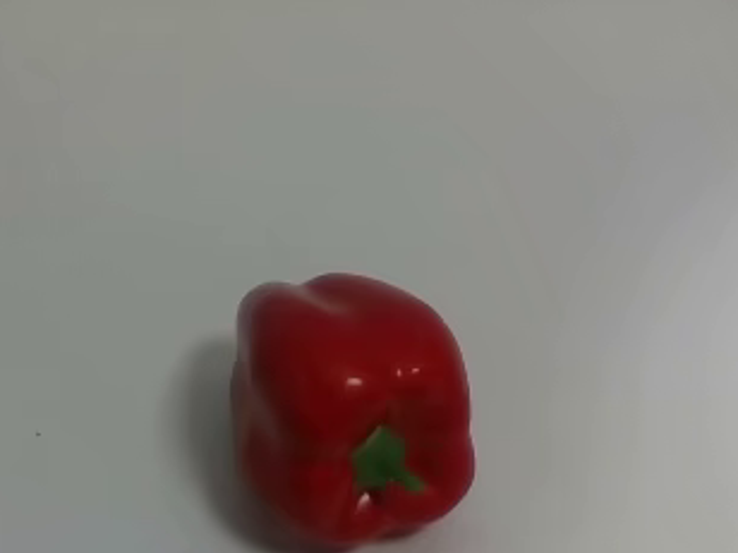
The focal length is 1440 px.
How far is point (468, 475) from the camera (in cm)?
43.6
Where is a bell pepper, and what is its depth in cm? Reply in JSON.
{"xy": [351, 412], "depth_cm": 41.2}
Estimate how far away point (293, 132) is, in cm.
57.4
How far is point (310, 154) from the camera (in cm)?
56.6
